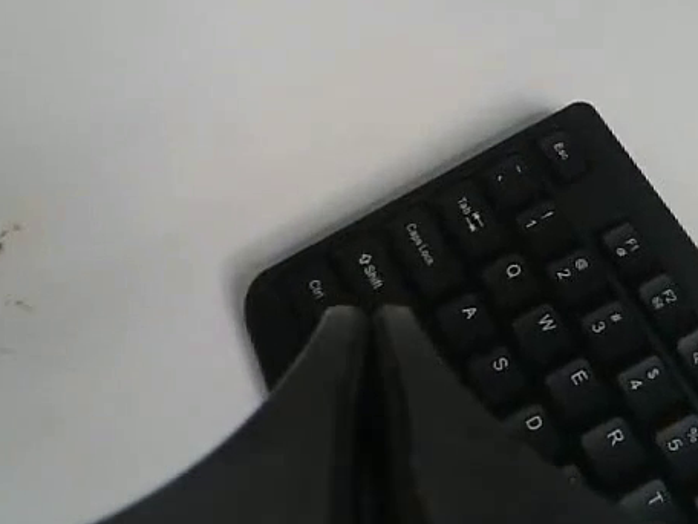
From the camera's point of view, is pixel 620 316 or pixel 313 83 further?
pixel 313 83

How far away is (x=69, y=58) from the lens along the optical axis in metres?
0.305

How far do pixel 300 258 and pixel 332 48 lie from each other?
0.091m

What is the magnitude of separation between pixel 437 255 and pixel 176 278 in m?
0.095

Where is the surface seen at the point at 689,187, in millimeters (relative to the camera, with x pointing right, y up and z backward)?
(120, 26, -265)

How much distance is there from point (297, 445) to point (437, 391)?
0.020 m

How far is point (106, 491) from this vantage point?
258mm

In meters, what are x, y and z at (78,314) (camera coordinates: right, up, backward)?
(-0.096, -0.018, -0.275)

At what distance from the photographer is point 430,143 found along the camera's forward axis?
0.279 metres

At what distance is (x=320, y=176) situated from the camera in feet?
0.918

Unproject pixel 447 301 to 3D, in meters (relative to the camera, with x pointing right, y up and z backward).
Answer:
(0.032, -0.012, -0.245)

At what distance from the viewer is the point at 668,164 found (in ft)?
0.878

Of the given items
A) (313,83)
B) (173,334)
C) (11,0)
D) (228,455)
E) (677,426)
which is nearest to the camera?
(228,455)

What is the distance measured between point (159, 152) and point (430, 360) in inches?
8.50

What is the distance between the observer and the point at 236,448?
7.7cm

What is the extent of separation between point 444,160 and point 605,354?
89 mm

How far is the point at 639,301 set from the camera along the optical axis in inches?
9.36

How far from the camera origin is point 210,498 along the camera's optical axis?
66 millimetres

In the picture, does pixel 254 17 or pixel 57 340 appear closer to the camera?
pixel 57 340

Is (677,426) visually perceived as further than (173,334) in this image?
No

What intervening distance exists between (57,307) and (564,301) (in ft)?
0.579

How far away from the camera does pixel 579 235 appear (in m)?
0.246

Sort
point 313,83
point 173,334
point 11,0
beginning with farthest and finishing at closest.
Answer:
1. point 11,0
2. point 313,83
3. point 173,334
